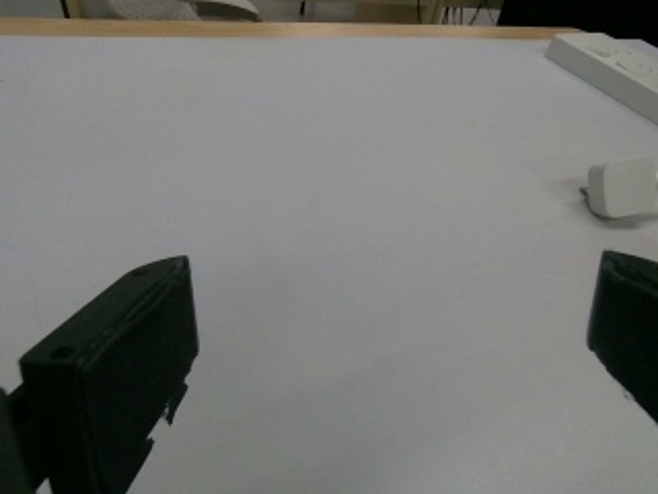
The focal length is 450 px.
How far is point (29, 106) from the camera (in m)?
0.280
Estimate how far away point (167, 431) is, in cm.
15.5
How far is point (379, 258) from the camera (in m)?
0.234
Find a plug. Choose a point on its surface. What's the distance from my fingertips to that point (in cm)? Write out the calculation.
Where the fingertips would meet: at (383, 276), depth ~ 11.4 cm
Plug: at (622, 180), depth ~ 28.3 cm
Ahead = object depth - fingertip depth = 28.3 - 11.4 = 16.9 cm
Right of the fingertips ~ 16.7 cm
Down from the fingertips ~ -5.0 cm
Distance = sqrt(ahead**2 + right**2 + down**2) = sqrt(16.9**2 + 16.7**2 + (-5.0)**2) = 24.3 cm
